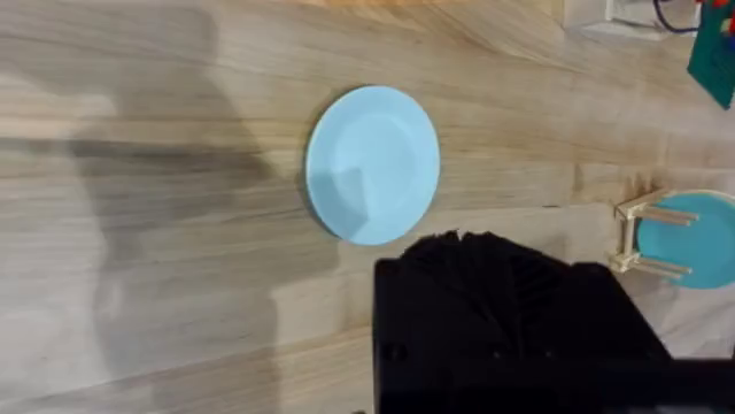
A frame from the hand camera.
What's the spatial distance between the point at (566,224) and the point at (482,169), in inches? around 6.2 inches
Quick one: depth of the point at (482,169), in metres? around 0.372 metres
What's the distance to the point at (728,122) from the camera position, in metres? around 0.651 metres
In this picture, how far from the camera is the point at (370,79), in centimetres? around 29.4 centimetres
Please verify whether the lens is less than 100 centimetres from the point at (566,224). yes
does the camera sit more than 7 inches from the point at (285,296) yes
